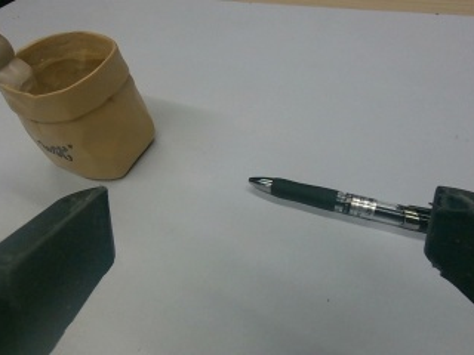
Q1. If you ran np.fliplr on the photo, which side would the pen at (409,218) appear on, left or right?
A1. left

Q2. If the aim is to nudge the tan bear-trimmed cup at (82,113) so it ends up nearer the pen at (409,218), should the gripper contact the tan bear-trimmed cup at (82,113) on its right or left side from the camera's perspective?
A2. left

Q3. Which of the tan bear-trimmed cup at (82,113) or the pen at (409,218) has the larger y coordinate if y increases downward in the image?
A3. the pen

